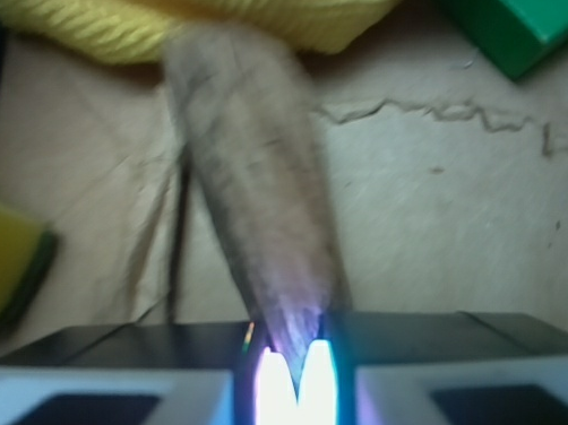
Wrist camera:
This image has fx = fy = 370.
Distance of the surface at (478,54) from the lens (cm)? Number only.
7.9
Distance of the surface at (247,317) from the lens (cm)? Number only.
7.6
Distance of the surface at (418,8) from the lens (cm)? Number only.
8.2
